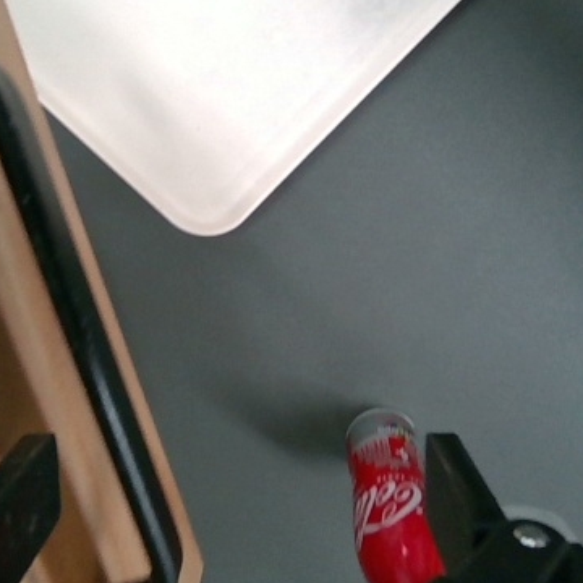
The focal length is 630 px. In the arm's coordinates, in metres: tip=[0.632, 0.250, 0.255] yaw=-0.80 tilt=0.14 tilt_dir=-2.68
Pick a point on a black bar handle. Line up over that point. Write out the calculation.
Black bar handle: pixel (63, 310)
Going straight down, the gripper lands at: (278, 205)
Gap right in the picture ≈ -0.044 m
Gap up in the picture ≈ 0.033 m (measured parallel to the ground, though from here the point appears below the landing spot)
Picture right, in the arm's axes = (cos(yaw), sin(yaw)) = (cos(-0.80), sin(-0.80)) = (0.697, -0.717)
Picture up, in the arm's axes = (-sin(yaw), cos(yaw)) = (0.717, 0.697)
Move = gap right × picture right + gap up × picture up = -0.044 × (0.697, -0.717) + 0.033 × (0.717, 0.697) = (-0.007, 0.055) m
Target = tip + move = (0.632, 0.250) + (-0.007, 0.055) = (0.625, 0.305) m
Distance to move = √((-0.007)² + 0.055²) = 0.055 m
Lined up to begin with (within 0.02 m)? 0.055 ≥ 0.02, so no
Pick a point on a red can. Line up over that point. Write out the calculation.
Red can: pixel (382, 515)
Going straight down, the gripper lands at: (278, 205)
Gap right in the picture ≈ 0.060 m
Gap up in the picture ≈ -0.160 m
Picture right, in the arm's axes = (cos(yaw), sin(yaw)) = (cos(-0.80), sin(-0.80)) = (0.697, -0.717)
Picture up, in the arm's axes = (-sin(yaw), cos(yaw)) = (0.717, 0.697)
Move = gap right × picture right + gap up × picture up = 0.060 × (0.697, -0.717) + (-0.160) × (0.717, 0.697) = (-0.073, -0.155) m
Target = tip + move = (0.632, 0.250) + (-0.073, -0.155) = (0.559, 0.095) m
Distance to move = √((-0.073)² + (-0.155)²) = 0.171 m
Lined up to begin with (within 0.02 m)? 0.171 ≥ 0.02, so no
